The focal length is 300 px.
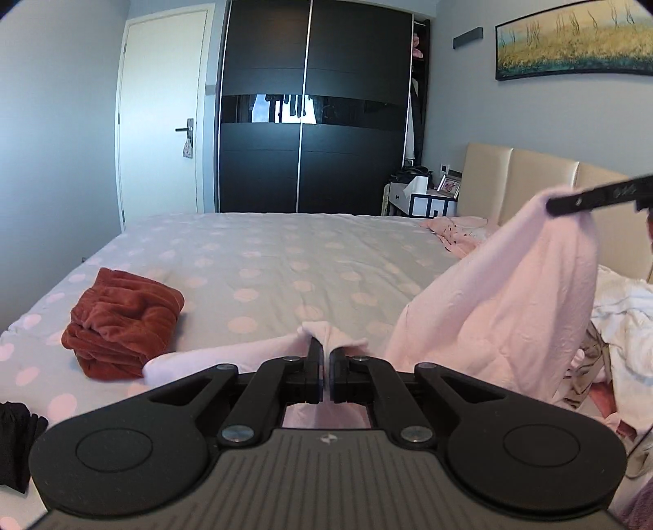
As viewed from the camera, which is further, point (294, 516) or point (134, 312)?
point (134, 312)

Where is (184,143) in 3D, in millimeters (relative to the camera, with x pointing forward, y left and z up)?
(2181, 1207, 1076)

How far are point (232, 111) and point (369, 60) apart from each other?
124.4 centimetres

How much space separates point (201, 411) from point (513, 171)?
65.77 inches

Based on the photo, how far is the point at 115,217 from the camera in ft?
7.307

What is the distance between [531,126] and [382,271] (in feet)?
3.827

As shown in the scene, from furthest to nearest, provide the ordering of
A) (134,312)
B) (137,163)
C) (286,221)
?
(137,163)
(286,221)
(134,312)

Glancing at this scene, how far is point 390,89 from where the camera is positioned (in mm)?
2256

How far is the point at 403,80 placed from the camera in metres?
2.225

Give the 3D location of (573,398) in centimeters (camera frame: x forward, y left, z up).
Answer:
(46.1, -53.6, -27.7)

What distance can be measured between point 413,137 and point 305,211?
1178 mm

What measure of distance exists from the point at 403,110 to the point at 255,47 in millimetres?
1386

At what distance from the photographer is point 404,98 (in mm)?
2303

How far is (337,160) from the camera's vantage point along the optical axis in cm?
246.8

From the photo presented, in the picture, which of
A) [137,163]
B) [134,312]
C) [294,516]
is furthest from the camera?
[137,163]

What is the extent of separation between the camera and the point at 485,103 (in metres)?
1.568

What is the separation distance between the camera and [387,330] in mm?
721

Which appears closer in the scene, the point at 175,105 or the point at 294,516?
the point at 294,516

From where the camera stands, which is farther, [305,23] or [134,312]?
[305,23]

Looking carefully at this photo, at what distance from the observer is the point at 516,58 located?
45.27 inches

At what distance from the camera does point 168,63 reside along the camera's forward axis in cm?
184.7

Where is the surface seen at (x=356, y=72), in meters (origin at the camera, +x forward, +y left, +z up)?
(2.160, -0.231, 1.680)

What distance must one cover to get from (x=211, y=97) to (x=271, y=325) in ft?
7.318
